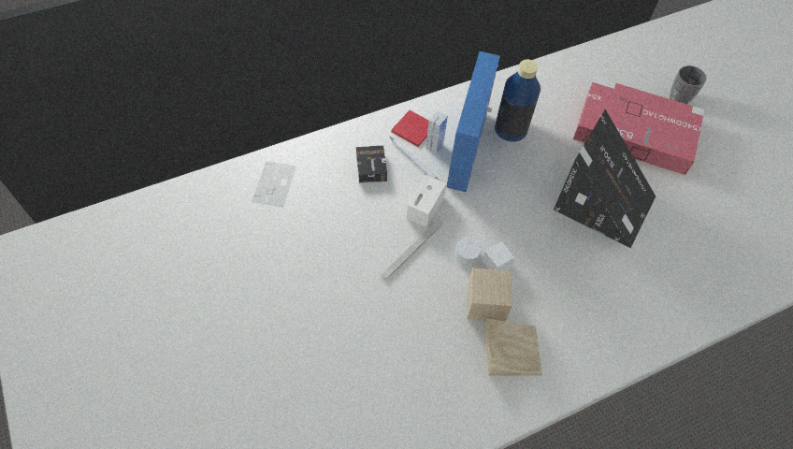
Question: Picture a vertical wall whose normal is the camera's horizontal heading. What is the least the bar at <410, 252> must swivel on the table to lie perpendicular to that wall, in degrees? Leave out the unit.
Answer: 38

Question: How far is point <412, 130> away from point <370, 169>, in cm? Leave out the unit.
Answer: 12.6

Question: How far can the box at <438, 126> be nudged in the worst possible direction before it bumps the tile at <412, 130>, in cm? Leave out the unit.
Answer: 1.2

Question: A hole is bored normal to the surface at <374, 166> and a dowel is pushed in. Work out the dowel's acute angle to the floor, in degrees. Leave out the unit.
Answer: 90

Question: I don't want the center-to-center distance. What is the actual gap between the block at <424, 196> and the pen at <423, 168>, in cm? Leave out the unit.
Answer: 1.4

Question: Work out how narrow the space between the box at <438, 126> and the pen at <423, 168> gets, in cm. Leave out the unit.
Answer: 2.9

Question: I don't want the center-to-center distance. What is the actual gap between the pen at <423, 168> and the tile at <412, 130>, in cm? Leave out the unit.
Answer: 1.2

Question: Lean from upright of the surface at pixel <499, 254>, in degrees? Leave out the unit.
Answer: 90

